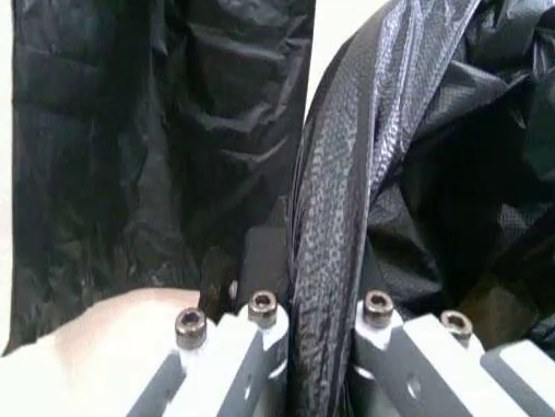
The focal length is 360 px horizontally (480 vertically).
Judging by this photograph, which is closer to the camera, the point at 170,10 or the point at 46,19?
the point at 46,19

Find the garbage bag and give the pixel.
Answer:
(328, 251)

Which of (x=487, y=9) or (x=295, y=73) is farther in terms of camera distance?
(x=295, y=73)

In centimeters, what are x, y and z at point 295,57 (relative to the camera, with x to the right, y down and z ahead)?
(2.0, -12.2, 38.6)

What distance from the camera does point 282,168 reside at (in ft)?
1.302

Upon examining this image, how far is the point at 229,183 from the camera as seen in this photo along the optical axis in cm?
38.9

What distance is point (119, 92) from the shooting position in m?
0.317

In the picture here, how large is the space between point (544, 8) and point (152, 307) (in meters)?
0.382

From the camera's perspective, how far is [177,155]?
1.247ft

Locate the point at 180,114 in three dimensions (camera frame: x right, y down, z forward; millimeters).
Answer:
(-103, -75, 376)

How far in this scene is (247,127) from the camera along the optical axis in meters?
0.385

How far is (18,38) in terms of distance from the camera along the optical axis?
0.231m

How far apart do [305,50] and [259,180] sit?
0.381ft

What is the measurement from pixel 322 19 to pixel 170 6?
0.160 m

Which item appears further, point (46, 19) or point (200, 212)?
point (200, 212)

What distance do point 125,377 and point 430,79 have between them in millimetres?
392

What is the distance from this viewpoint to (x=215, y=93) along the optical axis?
1.230ft

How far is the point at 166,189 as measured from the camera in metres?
0.380
